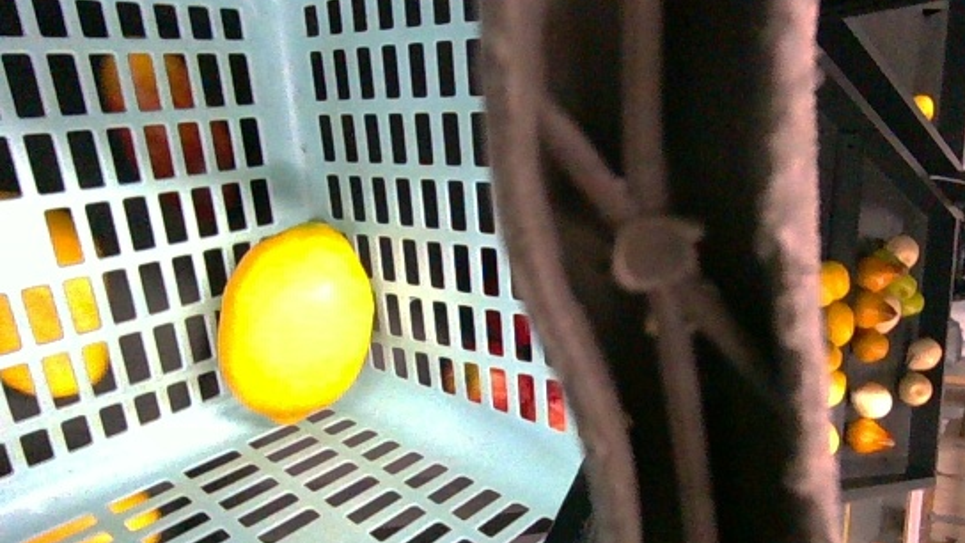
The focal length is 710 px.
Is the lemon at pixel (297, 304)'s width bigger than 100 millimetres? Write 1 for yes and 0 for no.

0

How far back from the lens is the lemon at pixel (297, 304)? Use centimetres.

29.6 centimetres from the camera.

